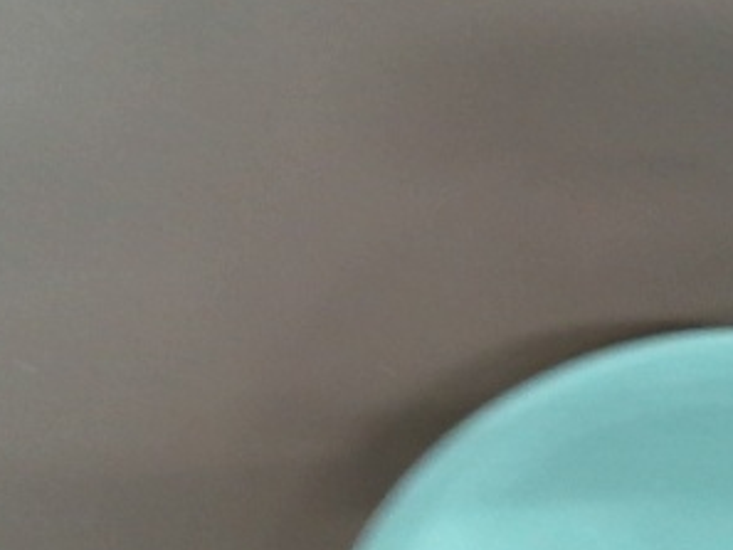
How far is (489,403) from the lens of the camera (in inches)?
9.64

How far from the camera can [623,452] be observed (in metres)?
0.239

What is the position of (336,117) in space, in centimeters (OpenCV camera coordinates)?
(-0.7, -3.7, 22.9)

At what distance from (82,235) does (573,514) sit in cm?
14.4

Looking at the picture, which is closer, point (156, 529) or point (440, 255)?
point (440, 255)

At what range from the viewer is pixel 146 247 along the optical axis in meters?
0.243

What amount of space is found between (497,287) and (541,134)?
0.128ft

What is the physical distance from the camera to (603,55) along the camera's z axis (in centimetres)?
22.0

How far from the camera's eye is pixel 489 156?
228mm

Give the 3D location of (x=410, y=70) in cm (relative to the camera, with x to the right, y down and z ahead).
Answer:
(1.1, -4.8, 22.5)

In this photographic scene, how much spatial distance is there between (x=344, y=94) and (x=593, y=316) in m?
0.082

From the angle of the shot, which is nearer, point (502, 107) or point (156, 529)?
point (502, 107)

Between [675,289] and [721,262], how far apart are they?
0.043 feet

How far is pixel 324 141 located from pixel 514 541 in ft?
0.376

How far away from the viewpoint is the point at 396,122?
0.228 meters

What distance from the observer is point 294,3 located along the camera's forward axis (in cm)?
22.3

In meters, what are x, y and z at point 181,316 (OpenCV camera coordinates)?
(-0.046, 0.011, 0.247)

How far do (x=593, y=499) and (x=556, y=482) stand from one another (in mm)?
11

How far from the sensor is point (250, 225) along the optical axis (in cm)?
23.8

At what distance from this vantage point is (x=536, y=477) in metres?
0.243

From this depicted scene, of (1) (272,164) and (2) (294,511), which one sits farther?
(2) (294,511)
